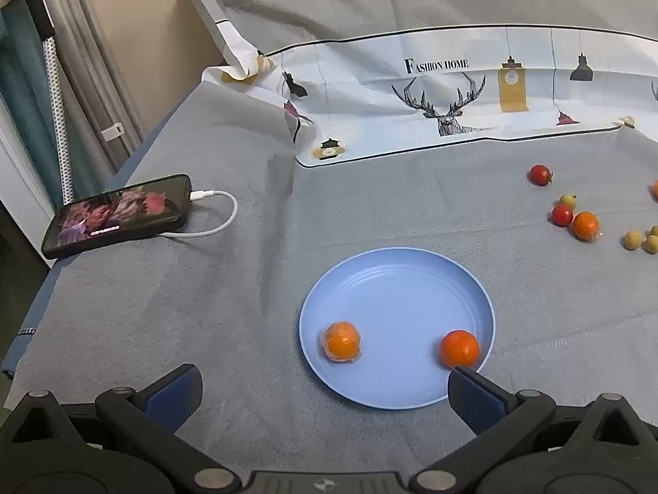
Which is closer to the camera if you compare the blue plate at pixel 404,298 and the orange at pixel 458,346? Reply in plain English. Between the blue plate at pixel 404,298 and the orange at pixel 458,346, the one that comes first in depth is the orange.
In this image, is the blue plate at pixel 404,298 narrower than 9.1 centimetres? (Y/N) N
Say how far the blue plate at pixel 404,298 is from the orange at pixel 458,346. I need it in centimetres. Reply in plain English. The Euclidean distance from the blue plate at pixel 404,298 to the orange at pixel 458,346 measures 9.3 centimetres.
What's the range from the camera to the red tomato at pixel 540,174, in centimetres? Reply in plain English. Along the camera's viewing axis, the red tomato at pixel 540,174 is 49.1 centimetres out.
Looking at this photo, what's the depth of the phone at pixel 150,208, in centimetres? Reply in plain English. Along the camera's viewing axis, the phone at pixel 150,208 is 31.6 centimetres out.
